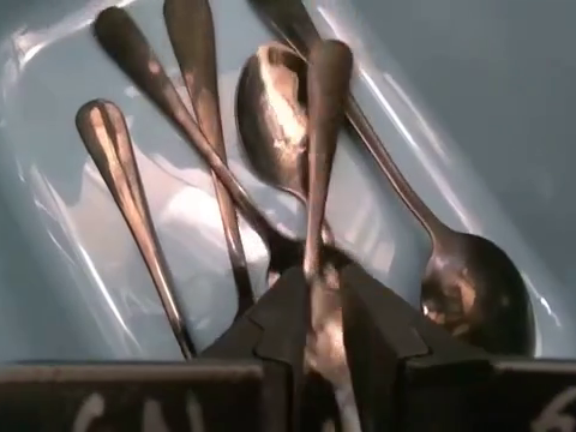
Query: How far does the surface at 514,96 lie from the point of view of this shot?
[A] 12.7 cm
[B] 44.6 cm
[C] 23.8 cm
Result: A
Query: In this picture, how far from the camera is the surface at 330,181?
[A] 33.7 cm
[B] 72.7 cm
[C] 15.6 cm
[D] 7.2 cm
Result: C
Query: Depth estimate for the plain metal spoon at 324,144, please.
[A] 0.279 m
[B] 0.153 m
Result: B
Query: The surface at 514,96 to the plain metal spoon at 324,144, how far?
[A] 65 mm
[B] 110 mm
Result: A
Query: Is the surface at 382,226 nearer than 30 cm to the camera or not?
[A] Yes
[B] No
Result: A
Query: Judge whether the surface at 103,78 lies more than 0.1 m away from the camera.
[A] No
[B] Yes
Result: B
